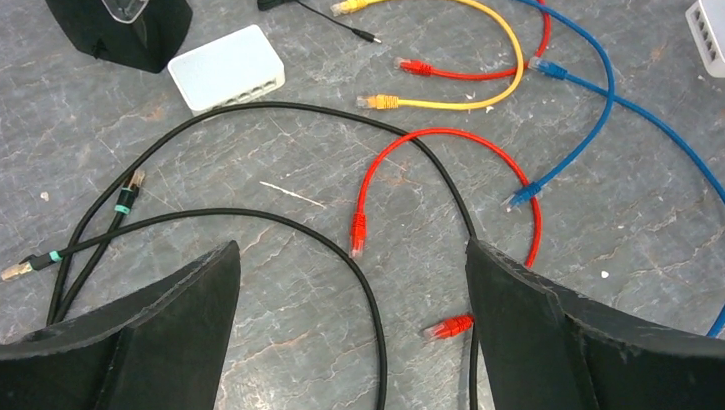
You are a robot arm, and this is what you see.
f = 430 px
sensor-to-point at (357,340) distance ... 379 millimeters
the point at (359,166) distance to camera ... 435 millimeters
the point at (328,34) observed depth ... 488 millimeters
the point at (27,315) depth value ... 365 millimeters
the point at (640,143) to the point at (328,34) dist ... 365 millimeters
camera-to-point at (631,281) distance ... 415 millimeters
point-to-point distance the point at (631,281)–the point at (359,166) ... 285 millimeters
